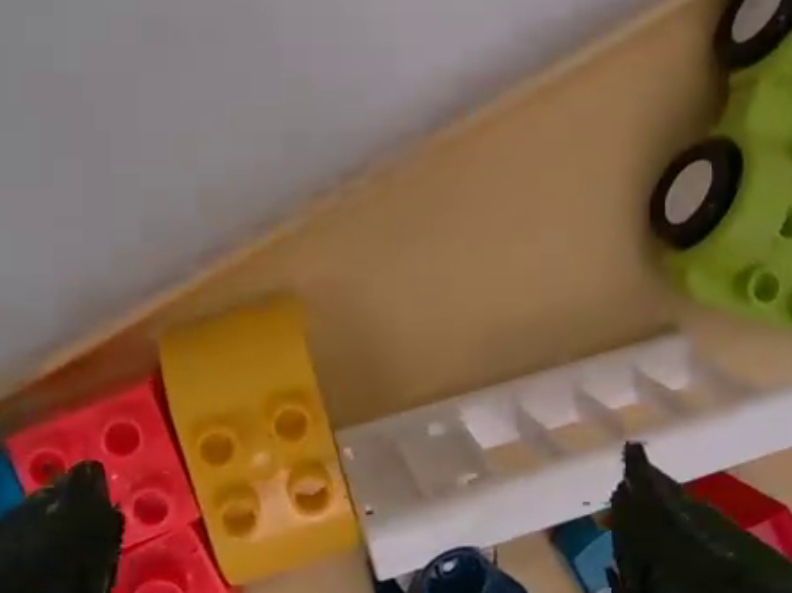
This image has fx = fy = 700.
Is this statement true or false: the white block located at x=429, y=481 is not to the right of the yellow block located at x=245, y=406?

false

A crop window is centered on the white block located at x=429, y=481. To re-center it on the yellow block located at x=245, y=406, which way should it slide, left or right?

left

